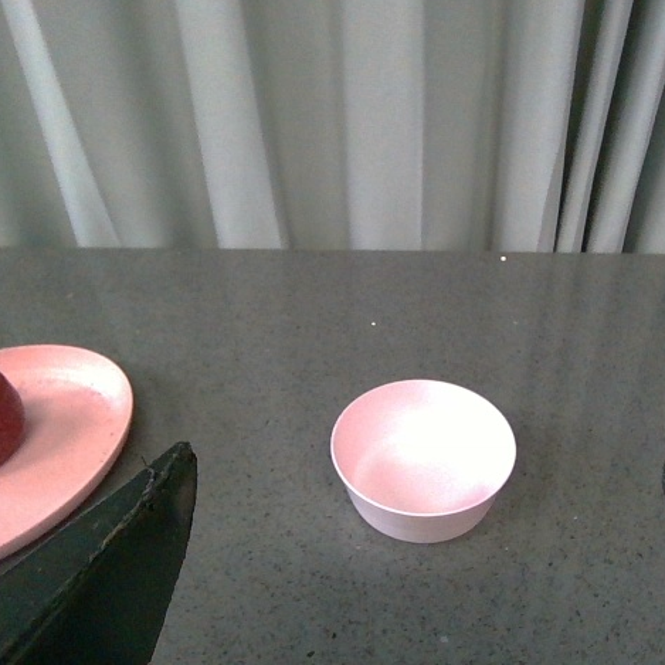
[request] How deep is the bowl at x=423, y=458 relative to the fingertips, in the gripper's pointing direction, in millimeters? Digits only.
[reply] 243
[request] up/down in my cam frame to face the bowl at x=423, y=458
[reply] down
